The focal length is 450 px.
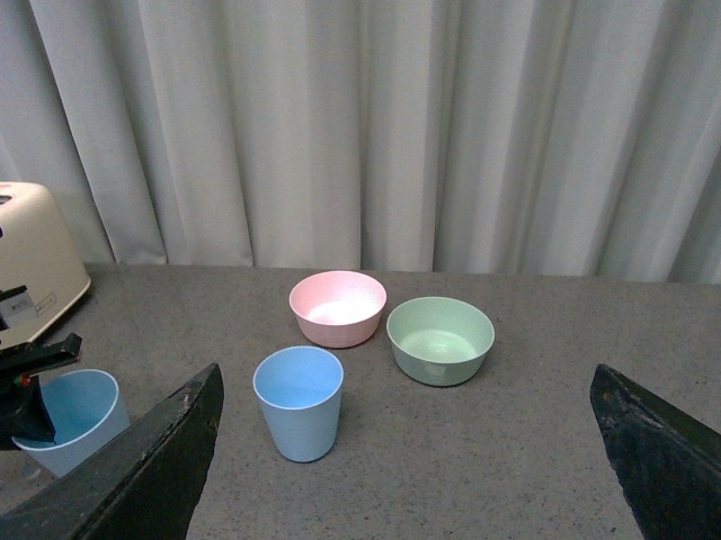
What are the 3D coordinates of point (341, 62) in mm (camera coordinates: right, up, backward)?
(-24, 266, -556)

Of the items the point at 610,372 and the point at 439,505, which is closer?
the point at 610,372

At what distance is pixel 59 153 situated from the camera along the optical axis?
63.1cm

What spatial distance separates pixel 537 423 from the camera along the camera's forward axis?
446mm

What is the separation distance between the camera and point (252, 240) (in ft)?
2.336

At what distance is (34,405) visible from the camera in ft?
1.103

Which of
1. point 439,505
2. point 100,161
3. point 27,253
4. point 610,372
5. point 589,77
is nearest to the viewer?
point 610,372

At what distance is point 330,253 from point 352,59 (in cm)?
27.7

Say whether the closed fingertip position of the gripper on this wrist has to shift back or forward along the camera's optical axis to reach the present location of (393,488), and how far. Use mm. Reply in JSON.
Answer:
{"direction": "forward", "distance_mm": 284}

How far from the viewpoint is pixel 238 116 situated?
1.990ft

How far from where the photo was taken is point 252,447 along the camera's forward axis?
1.390ft

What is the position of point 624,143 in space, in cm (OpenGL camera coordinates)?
(35.4, 17.7, -59.6)

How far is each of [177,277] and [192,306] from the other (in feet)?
0.310

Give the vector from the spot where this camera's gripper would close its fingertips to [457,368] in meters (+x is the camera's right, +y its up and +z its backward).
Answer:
(0.092, -0.074, -0.362)

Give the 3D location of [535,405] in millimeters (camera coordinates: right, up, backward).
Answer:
(183, -136, -467)

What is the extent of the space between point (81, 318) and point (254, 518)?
1.320 ft

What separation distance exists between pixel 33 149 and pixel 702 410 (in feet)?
2.913

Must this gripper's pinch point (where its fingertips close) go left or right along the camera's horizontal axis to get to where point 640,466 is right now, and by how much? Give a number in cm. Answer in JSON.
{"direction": "right", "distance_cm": 4.5}

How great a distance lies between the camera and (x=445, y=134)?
2.059 feet

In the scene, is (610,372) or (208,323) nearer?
(610,372)

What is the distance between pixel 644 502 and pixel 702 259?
77.3 centimetres

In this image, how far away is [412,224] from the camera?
2.203ft

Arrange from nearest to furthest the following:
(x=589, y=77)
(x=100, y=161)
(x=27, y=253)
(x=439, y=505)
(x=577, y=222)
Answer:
(x=439, y=505)
(x=27, y=253)
(x=589, y=77)
(x=100, y=161)
(x=577, y=222)

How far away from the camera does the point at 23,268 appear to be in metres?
0.530

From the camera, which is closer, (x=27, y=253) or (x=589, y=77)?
(x=27, y=253)

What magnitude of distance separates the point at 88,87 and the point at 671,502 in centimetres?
69.1

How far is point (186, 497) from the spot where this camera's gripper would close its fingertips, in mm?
48
